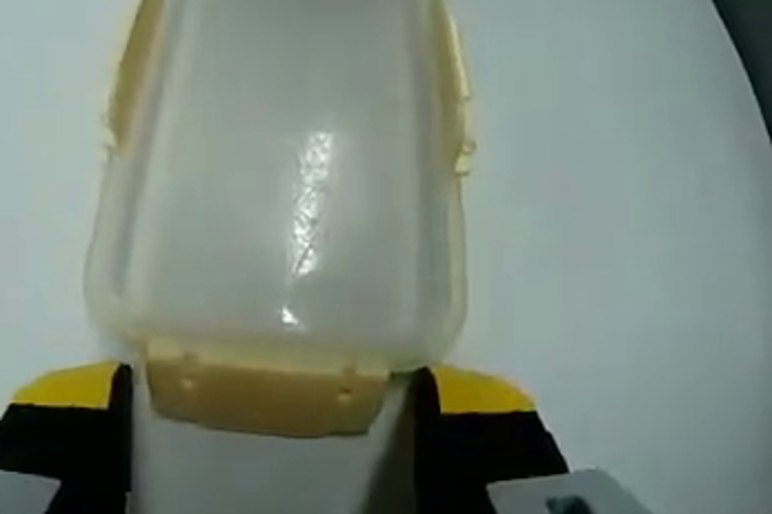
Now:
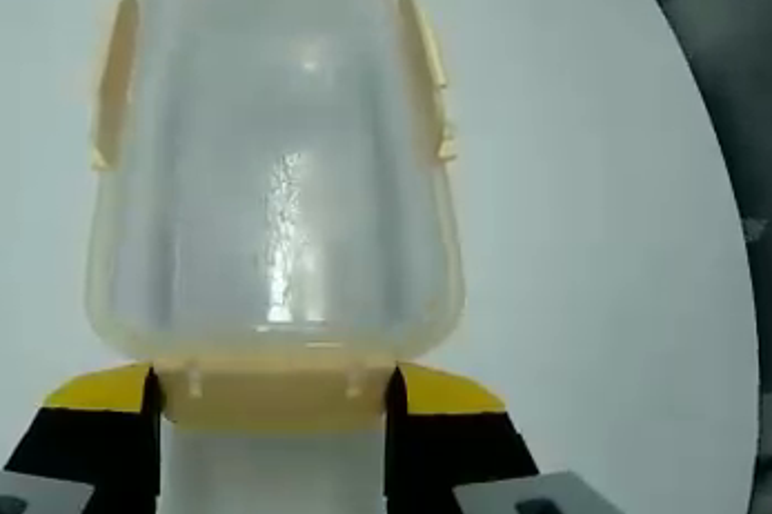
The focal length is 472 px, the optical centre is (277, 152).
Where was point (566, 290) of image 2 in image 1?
out of view
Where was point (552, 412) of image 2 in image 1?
out of view
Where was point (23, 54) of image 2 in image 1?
out of view
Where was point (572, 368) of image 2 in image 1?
out of view
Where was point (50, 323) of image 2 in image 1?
out of view
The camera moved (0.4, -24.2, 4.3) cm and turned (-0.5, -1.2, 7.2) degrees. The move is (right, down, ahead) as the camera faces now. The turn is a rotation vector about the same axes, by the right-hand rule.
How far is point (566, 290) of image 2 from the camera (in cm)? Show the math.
Match in image 1: out of view, so can't triangulate
Depth by eye ≈ 18.5 cm
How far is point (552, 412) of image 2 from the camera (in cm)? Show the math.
Match in image 1: out of view, so can't triangulate
Depth by eye ≈ 16.1 cm
